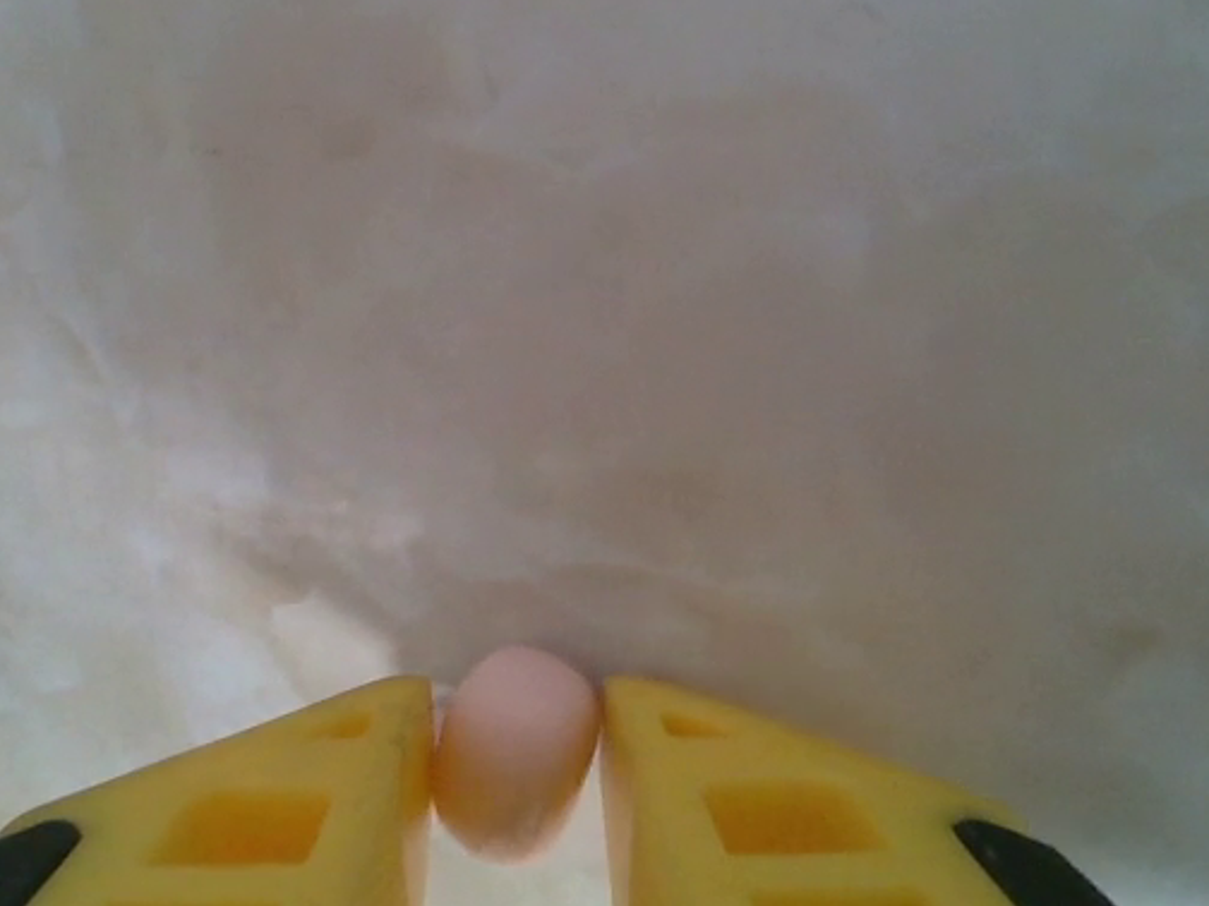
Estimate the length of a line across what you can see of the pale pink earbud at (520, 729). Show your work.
Actual size ≈ 2.0 cm
Endpoints: (470, 847), (552, 655)
Apparent size = √((552 - 470)² + (847 - 655)²) = 209 px
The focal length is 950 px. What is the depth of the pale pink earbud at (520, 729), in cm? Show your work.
Distance from the camera = focal length × actual size / apparent size = 950 × 2.0 / 209 = 9.1 cm
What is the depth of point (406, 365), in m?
0.093
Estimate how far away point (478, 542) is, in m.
0.095
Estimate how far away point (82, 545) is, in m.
0.126
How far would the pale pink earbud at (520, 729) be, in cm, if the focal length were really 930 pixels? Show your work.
Distance from the camera = focal length × actual size / apparent size = 930 × 2.0 / 209 = 8.9 cm
